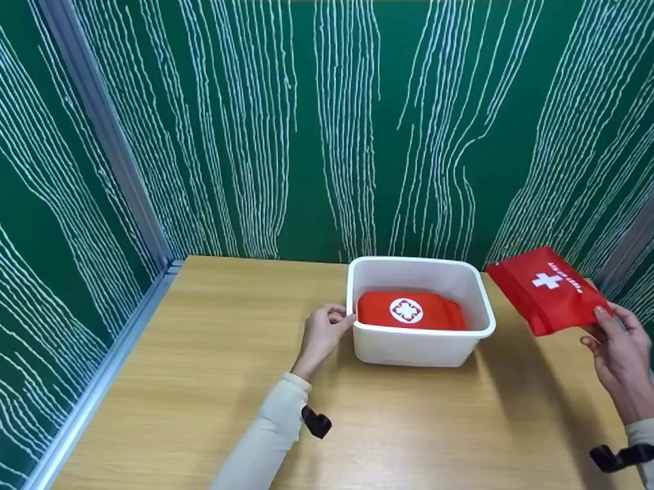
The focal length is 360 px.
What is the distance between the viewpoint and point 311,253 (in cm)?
98.1

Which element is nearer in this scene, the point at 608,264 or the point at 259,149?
the point at 259,149

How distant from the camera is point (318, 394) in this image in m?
0.70

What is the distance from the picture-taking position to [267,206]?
35.30 inches

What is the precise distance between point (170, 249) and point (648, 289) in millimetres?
1208

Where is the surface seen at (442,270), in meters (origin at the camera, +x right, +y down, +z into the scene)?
(0.260, 0.057, 0.793)

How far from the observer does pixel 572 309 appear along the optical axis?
0.55 m

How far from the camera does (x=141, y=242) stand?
0.95 m

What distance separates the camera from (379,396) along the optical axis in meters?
0.69

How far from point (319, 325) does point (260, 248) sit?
44.5 cm

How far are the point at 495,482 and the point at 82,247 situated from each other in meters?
0.89

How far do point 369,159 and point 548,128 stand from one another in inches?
14.27

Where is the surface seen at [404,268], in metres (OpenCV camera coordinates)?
(0.173, 0.052, 0.791)

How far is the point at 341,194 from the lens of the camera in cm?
84.7

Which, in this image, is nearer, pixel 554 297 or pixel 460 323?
pixel 554 297

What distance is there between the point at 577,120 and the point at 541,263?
29.2 cm

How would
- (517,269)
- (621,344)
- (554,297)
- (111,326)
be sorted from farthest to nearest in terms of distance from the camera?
(111,326) → (517,269) → (554,297) → (621,344)

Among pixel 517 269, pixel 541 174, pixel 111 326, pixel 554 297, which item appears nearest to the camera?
pixel 554 297

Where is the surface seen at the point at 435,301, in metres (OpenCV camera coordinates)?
(0.238, 0.123, 0.773)

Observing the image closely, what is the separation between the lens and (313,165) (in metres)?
0.81

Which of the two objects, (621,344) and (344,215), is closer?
(621,344)

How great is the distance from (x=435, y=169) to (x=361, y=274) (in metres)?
0.28

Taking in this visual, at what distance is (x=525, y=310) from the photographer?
0.58m
